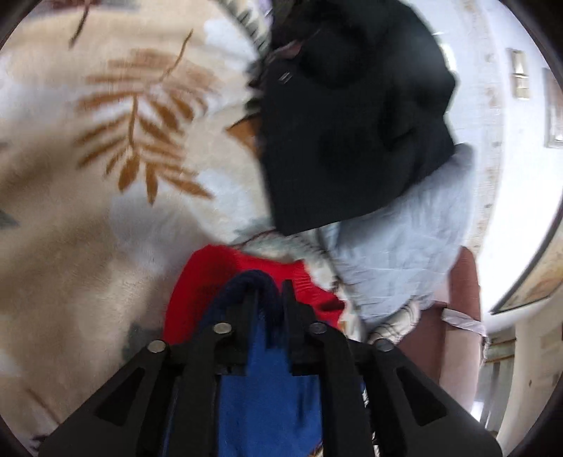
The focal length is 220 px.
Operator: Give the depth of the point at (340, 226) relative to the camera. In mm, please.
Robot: Maybe 331 millimetres.
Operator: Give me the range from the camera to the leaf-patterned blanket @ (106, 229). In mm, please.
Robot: Close to 98 millimetres.
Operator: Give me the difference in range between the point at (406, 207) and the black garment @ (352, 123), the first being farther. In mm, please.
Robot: It's 98 millimetres farther away.
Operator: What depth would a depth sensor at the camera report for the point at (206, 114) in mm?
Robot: It's 164 millimetres away.
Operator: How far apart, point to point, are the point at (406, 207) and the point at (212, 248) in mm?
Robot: Straight line: 296 millimetres.
